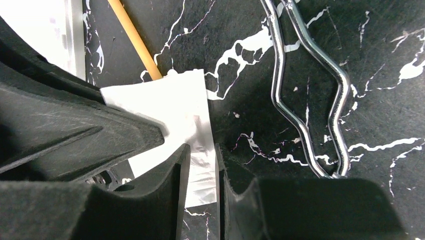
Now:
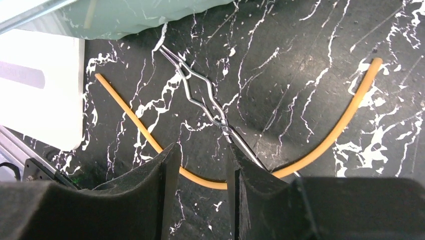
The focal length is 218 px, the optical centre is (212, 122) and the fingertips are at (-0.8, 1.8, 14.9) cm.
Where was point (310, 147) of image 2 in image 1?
out of view
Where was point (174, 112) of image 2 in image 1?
[233, 108]
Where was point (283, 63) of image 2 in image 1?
out of view
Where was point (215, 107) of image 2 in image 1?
[331, 137]
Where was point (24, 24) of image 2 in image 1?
out of view
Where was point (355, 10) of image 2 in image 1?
out of view
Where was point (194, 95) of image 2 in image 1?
[289, 94]
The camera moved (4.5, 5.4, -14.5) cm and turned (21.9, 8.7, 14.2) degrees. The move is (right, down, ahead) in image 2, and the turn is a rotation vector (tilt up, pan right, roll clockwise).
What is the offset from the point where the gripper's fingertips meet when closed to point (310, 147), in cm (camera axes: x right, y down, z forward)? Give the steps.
In image 1: out of view, so can't triangulate
Depth by eye ≈ 21.9 cm
Right of the camera = (x - centre x) × depth / focal length = (310 - 212) × 21.9 / 218 = 9.8 cm
Down from the camera = (y - centre y) × depth / focal length = (147 - 122) × 21.9 / 218 = 2.5 cm
Offset = (right, down, depth) - fingertips = (9.8, 2.5, 21.9) - (-0.8, 1.8, 14.9) = (10.6, 0.7, 7.0) cm
If I closed now, would that point be between the fingertips? no
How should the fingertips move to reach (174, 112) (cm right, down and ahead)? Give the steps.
In image 1: (233, 108)
Lens distortion: small
Corrected for the turn = (233, 108) rotated by (-21.9, -8.7, -14.2) degrees = (206, 192)
Disparity in y = 192 - 112 = 80 px
Pixels from centre = 192 - 122 = 70 px
Depth = (focal length × move down - pixels from centre × move ahead) / disparity = (218 × 5.4 - 70 × (-14.5)) / 80 = (1177.2 - (-1015)) / 80 = 2192.2 / 80 = 27.4 cm
Right of the camera = (x - centre x) × depth / focal length = (174 - 212) × 27.4 / 218 = -4.8 cm
Down from the camera = (y - centre y) × depth / focal length = (112 - 122) × 27.4 / 218 = -1.3 cm
Offset = (right, down, depth) - fingertips = (-4.8, -1.3, 27.4) - (-0.8, 1.8, 14.9) = (-4.0, -3.1, 12.5) cm
If I closed now, would that point be between the fingertips? no
